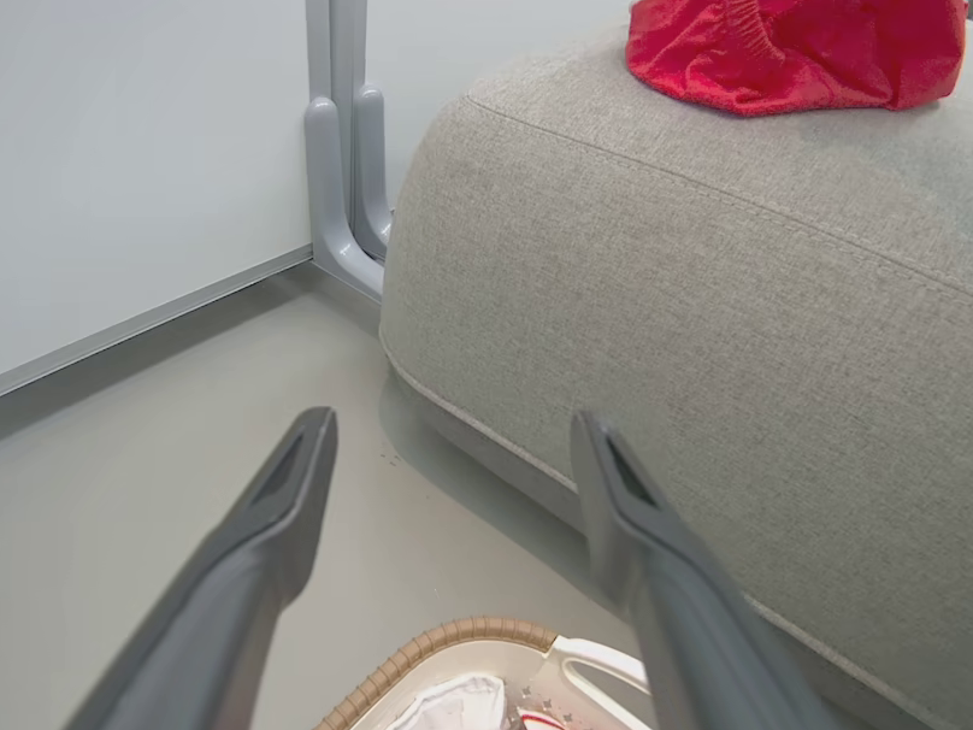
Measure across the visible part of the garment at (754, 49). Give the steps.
True size ~ 17.1 cm
Edges: (625, 49), (963, 49)
Size in the image = 963 - 625 = 338 px
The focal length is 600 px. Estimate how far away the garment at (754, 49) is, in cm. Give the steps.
Distance from the camera = focal length * true size / size in the image = 600 * 17.1 / 338 = 30.4 cm
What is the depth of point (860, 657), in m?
0.320
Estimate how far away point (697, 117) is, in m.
0.330
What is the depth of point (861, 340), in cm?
27.6
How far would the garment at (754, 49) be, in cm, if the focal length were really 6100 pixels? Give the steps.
Distance from the camera = focal length * true size / size in the image = 6100 * 17.1 / 338 = 308.6 cm
